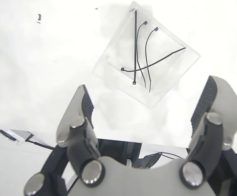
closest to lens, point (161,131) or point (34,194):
point (34,194)
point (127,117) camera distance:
0.251 m
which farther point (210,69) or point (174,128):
point (174,128)
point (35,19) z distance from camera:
0.186 m
